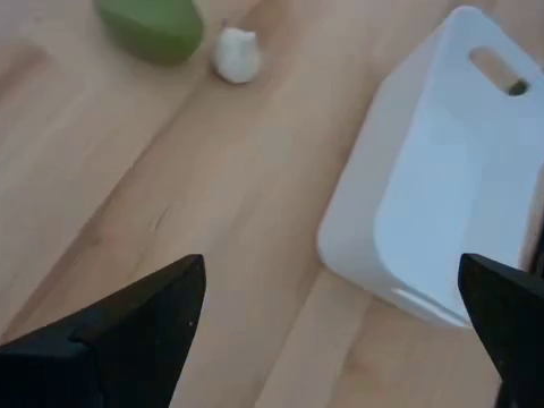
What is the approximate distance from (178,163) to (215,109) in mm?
45

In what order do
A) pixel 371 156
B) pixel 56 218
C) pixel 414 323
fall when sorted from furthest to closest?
1. pixel 414 323
2. pixel 371 156
3. pixel 56 218

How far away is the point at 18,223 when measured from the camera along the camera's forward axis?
201 mm

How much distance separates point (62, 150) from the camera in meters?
0.214

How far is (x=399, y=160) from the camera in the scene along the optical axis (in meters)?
0.190

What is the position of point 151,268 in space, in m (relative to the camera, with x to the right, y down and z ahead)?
(-0.069, 0.037, 0.219)

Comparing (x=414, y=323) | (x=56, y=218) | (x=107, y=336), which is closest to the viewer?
(x=107, y=336)

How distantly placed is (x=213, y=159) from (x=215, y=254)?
6.1cm

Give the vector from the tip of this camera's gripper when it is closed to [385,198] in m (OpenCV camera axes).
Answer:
(0.039, -0.023, 0.076)

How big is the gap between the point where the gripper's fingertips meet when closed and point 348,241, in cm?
10.2

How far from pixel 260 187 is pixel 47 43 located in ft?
0.485

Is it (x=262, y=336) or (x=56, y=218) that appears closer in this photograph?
(x=56, y=218)

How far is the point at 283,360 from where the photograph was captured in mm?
235

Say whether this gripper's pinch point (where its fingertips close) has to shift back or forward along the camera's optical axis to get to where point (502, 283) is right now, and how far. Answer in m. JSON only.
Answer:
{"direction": "back", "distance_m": 0.026}

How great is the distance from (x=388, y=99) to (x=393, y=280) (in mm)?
141

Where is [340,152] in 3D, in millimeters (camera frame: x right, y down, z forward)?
(52, -39, 276)

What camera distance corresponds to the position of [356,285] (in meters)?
0.261

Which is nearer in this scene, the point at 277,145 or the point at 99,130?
the point at 99,130

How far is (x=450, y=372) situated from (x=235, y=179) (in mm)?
226

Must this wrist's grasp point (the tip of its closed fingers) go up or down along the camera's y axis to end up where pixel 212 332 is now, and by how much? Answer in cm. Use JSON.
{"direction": "down", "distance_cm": 5.7}

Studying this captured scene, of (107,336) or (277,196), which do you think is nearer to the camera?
(107,336)

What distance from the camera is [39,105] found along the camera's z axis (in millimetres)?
213

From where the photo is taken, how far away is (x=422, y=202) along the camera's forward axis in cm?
29.1

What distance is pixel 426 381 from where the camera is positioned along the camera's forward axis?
269 mm

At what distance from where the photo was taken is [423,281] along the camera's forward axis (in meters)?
0.277

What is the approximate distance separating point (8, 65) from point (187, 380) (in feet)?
0.660

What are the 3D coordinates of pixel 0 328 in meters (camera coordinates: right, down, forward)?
(-0.134, 0.061, 0.191)
